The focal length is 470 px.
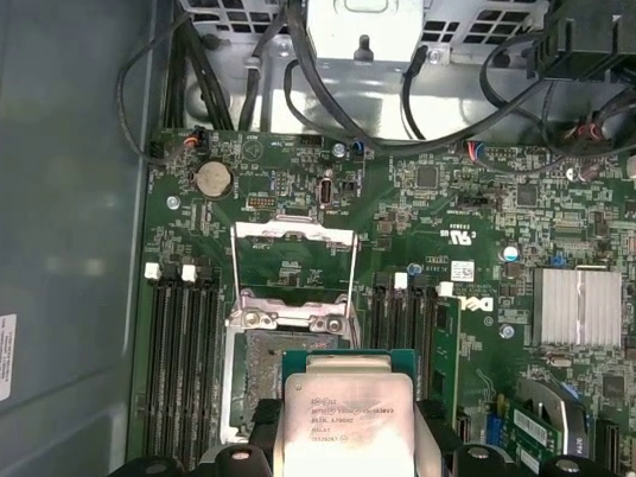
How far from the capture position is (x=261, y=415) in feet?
0.463

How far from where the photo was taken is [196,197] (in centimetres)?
27.4

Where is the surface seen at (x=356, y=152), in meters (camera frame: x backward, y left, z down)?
(-0.271, -0.022, -0.049)

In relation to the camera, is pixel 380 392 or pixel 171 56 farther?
pixel 171 56

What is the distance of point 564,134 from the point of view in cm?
26.9

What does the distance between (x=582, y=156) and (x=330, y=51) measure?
0.520ft

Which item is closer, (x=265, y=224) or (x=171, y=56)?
(x=265, y=224)

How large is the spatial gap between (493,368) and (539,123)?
0.141 metres

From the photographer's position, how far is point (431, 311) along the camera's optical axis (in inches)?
10.24

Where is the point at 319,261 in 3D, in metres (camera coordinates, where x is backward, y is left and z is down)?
(-0.270, -0.001, 0.013)

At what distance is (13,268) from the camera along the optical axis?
16.6 cm

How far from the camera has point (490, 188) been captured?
0.270 m

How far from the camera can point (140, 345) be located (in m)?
0.268

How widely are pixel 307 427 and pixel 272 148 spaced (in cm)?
16.7

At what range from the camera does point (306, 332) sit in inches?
10.38

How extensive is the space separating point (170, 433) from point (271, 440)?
166 mm

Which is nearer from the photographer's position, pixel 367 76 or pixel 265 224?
pixel 265 224
